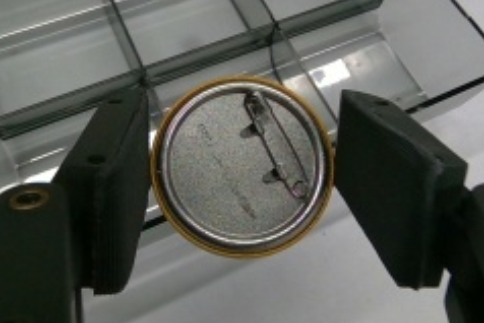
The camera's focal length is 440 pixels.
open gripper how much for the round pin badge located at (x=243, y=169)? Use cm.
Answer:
4.0 centimetres
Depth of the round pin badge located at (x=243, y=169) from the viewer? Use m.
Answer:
0.098 metres
